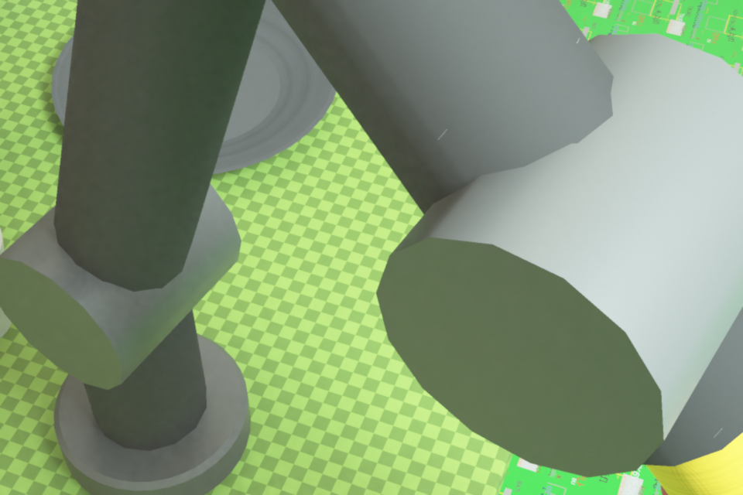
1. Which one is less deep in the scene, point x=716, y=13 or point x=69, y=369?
Point x=69, y=369
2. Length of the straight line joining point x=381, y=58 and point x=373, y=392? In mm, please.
526 mm
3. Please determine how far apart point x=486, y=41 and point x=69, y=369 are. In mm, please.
431 mm
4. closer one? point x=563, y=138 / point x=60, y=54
Point x=563, y=138
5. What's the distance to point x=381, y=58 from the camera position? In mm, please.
374 mm
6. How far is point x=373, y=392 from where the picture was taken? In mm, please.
875 mm
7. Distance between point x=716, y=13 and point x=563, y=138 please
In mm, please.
2271 mm
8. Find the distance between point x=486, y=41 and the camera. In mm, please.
367 mm
